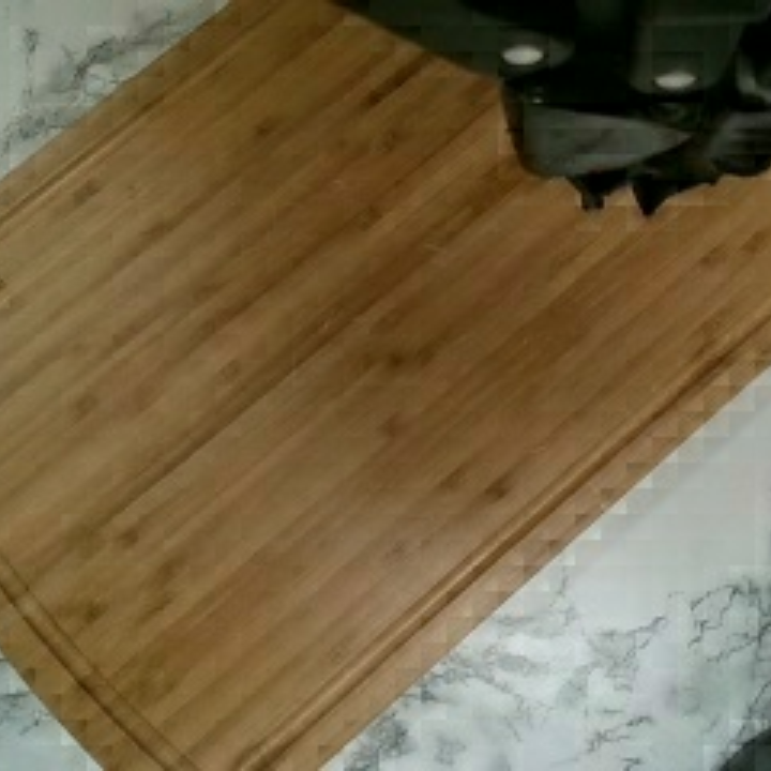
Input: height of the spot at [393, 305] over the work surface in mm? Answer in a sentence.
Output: It's 15 millimeters up.
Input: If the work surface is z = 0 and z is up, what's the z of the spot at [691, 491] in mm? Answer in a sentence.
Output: It's 0 millimeters up.
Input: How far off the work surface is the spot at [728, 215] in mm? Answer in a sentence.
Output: Its height is 17 millimeters.
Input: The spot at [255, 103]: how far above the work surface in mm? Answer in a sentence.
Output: It's 16 millimeters up.
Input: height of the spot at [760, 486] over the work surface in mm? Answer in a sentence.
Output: Its height is 0 millimeters.
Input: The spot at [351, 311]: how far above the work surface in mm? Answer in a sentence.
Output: Its height is 15 millimeters.
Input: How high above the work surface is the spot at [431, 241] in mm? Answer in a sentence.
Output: It's 16 millimeters up.
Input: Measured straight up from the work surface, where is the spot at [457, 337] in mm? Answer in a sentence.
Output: Its height is 15 millimeters.
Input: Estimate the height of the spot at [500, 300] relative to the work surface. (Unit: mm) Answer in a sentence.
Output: Its height is 16 millimeters.
